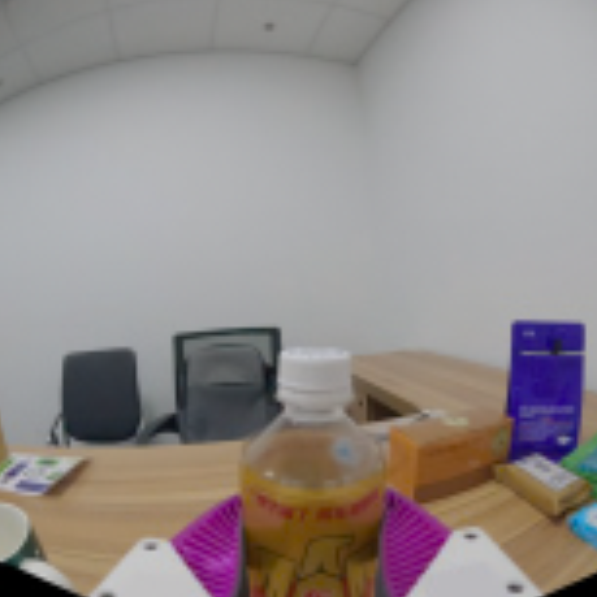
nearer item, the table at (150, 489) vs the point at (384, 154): table at (150, 489)
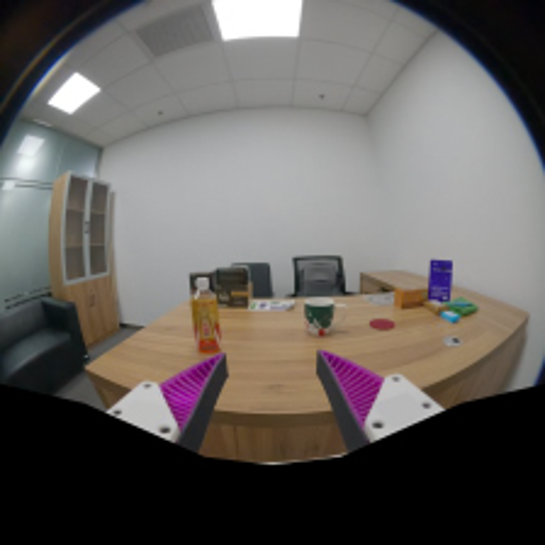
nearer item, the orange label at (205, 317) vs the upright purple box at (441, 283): orange label
